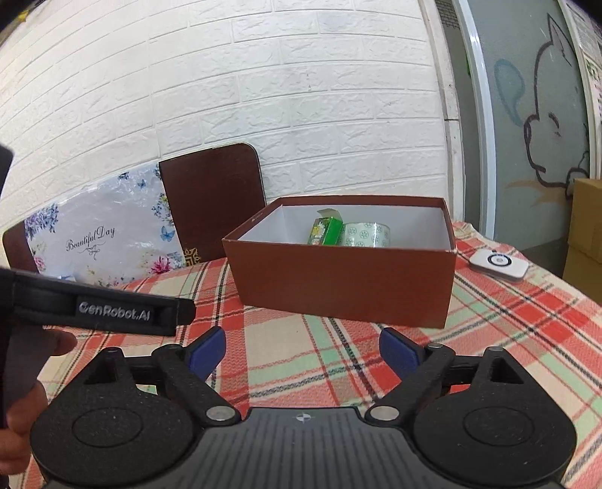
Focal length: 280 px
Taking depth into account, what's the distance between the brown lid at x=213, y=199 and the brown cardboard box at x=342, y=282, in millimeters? 376 millimeters.
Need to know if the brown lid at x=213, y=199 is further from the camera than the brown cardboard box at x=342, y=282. Yes.
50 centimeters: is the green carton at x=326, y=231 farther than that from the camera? No.
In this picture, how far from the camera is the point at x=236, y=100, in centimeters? 51.2 centimeters.
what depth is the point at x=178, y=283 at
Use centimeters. 50.4 centimeters.
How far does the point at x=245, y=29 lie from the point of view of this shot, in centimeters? 44.7 centimeters.
